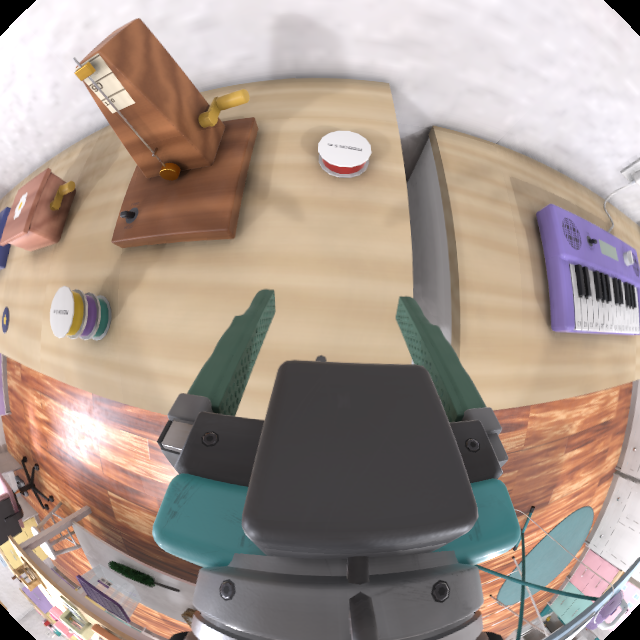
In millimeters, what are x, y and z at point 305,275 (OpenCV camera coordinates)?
(-14, -43, 249)

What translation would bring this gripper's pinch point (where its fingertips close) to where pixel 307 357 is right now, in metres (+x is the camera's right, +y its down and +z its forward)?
(-0.023, 0.046, 0.073)

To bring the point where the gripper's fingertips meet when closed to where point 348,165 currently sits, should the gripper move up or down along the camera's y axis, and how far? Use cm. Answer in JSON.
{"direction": "up", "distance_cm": 15.2}

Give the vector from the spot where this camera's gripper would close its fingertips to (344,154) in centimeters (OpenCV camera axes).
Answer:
(1.6, -16.9, 7.1)

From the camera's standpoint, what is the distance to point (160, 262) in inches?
10.03

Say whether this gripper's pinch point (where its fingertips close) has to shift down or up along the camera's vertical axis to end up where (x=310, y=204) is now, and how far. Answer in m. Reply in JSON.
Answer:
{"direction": "up", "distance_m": 0.113}

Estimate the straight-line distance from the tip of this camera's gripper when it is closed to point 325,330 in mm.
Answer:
78

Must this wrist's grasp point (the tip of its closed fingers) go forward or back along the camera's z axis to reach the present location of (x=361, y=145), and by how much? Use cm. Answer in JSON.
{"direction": "forward", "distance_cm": 7.2}

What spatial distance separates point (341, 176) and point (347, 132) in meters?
0.059

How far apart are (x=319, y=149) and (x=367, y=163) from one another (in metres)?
0.059

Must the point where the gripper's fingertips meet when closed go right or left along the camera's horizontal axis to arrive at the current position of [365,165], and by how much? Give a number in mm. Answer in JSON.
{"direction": "right", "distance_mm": 42}

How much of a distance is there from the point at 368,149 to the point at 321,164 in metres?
0.057

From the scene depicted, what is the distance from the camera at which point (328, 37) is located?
0.664 feet

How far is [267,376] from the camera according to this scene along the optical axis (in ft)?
0.787

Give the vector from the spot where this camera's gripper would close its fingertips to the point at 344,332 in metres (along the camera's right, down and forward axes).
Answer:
(0.012, 0.022, 0.074)

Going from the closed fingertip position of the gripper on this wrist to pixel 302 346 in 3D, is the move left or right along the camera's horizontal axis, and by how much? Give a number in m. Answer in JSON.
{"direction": "left", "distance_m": 0.027}

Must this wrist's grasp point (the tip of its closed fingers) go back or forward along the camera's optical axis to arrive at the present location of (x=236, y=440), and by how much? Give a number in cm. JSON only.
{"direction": "back", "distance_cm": 11.2}

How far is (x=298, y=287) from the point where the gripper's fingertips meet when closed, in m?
0.088

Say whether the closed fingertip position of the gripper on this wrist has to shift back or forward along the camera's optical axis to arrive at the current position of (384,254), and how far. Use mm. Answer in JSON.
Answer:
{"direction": "forward", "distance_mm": 81}

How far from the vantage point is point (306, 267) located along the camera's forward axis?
24.9cm
